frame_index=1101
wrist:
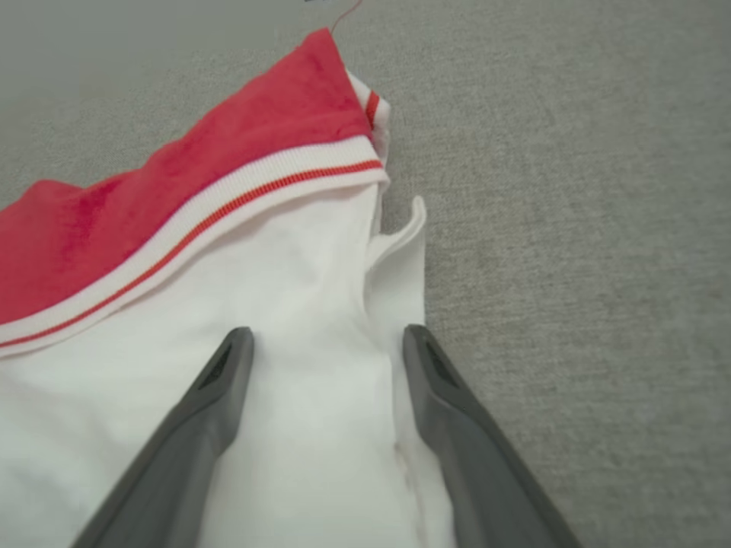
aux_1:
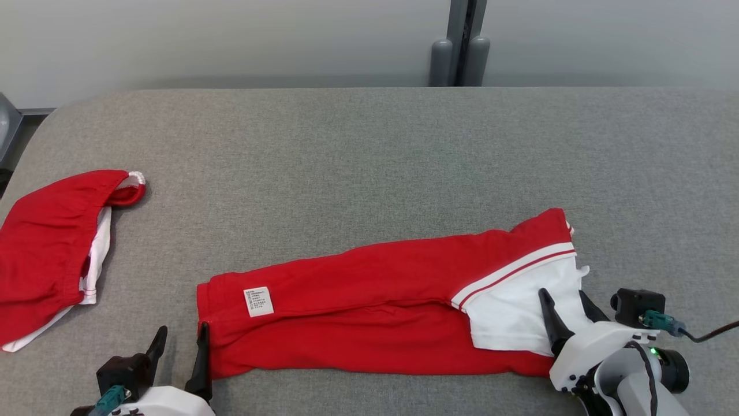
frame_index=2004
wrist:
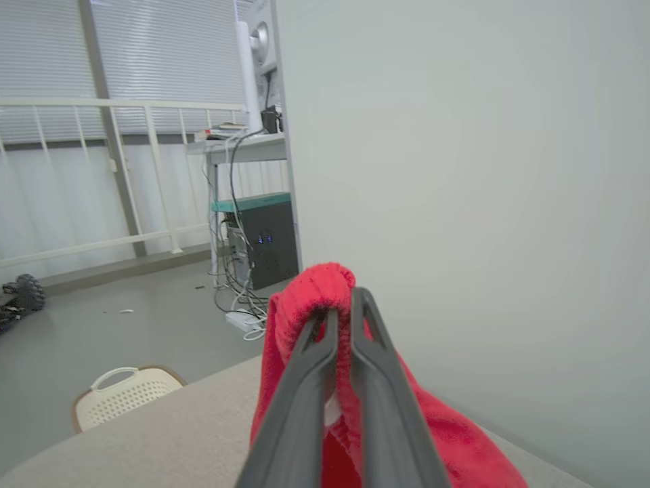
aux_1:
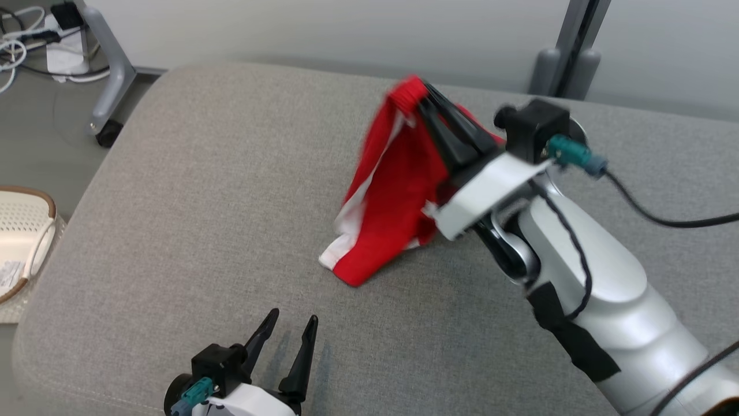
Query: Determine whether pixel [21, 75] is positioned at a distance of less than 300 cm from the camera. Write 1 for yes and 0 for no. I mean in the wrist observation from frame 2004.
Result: 1
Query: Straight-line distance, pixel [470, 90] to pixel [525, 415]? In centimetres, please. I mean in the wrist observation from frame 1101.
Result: 11.8 cm
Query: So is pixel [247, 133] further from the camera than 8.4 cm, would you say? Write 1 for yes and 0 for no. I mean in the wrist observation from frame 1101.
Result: 1
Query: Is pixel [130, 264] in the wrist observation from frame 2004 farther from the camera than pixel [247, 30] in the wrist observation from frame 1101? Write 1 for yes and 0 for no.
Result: 1
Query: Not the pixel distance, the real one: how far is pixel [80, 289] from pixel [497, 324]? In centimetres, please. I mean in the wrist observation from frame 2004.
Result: 187.7 cm
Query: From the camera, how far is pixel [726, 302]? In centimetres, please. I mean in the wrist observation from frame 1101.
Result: 9.2 cm
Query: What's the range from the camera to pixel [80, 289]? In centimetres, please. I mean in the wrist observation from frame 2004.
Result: 168.2 cm
